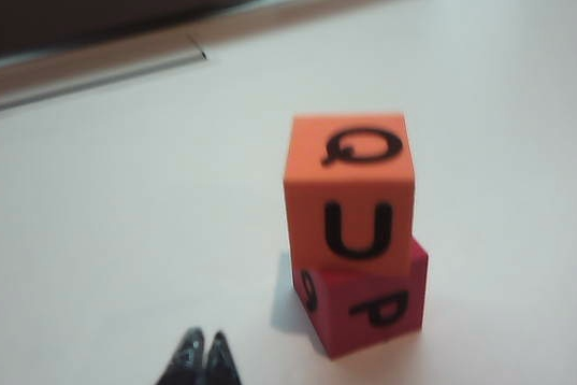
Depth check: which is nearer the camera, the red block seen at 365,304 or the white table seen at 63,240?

The red block.

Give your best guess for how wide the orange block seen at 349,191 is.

0.05 metres.

